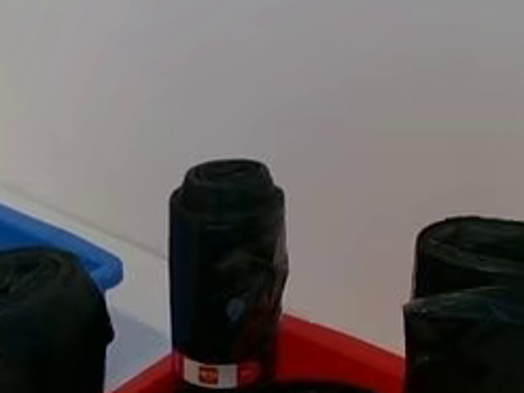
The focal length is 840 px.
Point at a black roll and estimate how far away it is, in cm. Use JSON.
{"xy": [225, 232], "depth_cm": 27.5}
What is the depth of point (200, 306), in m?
0.288
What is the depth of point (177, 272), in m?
0.291
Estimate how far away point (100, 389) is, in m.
0.223
